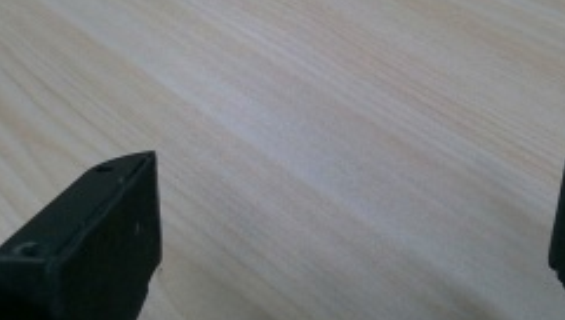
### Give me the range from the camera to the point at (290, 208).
About 13.7 centimetres

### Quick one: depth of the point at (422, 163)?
About 14.0 centimetres

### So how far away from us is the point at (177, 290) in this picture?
About 12.9 centimetres

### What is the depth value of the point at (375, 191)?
About 13.7 centimetres

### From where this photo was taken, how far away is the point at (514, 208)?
About 13.1 centimetres

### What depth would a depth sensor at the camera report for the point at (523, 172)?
About 13.6 centimetres

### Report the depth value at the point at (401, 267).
About 12.7 centimetres

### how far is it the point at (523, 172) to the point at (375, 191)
About 4.1 centimetres

